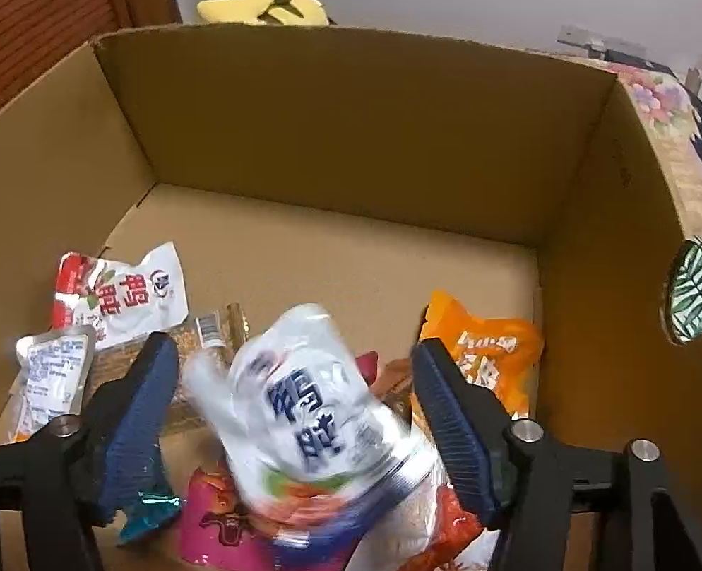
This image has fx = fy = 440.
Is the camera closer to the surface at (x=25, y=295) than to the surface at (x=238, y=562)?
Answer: No.
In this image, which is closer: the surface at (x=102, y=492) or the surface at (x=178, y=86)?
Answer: surface at (x=102, y=492)
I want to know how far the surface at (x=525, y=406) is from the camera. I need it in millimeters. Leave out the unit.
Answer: 193
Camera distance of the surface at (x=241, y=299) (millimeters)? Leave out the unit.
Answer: 243
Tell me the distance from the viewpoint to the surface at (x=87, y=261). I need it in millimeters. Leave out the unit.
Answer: 238
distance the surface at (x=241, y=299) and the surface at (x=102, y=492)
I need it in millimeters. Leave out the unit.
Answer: 186
